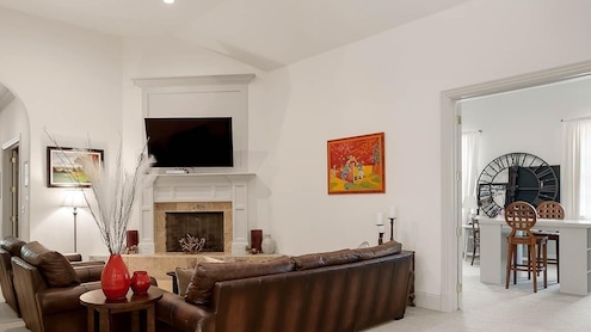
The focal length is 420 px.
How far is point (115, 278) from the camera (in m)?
2.732
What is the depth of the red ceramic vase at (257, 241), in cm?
643.8
